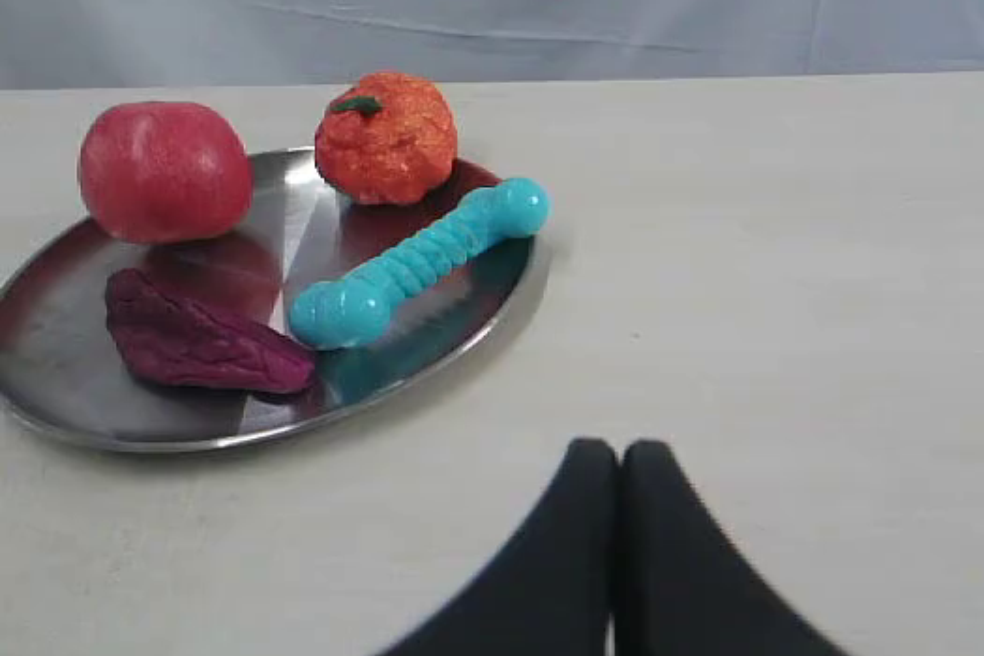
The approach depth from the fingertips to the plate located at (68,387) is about 0.267 m.
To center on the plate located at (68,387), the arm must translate left.
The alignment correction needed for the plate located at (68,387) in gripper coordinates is 0.230 m left and 0.115 m down.
